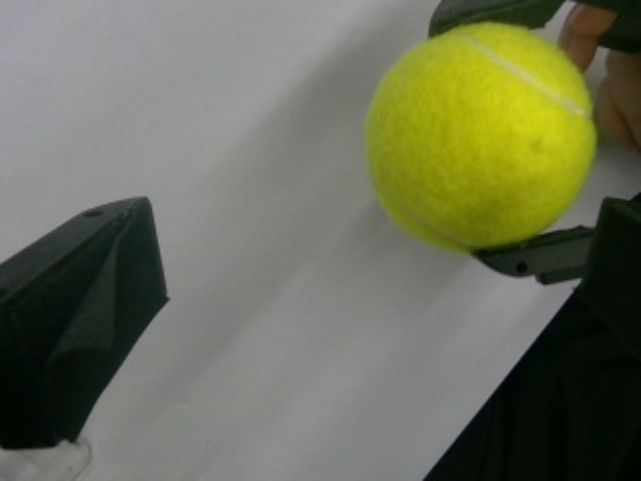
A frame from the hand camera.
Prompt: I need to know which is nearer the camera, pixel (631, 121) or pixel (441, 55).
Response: pixel (441, 55)

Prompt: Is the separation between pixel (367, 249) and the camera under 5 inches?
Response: Nope

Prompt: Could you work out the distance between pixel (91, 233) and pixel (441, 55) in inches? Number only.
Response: 3.5

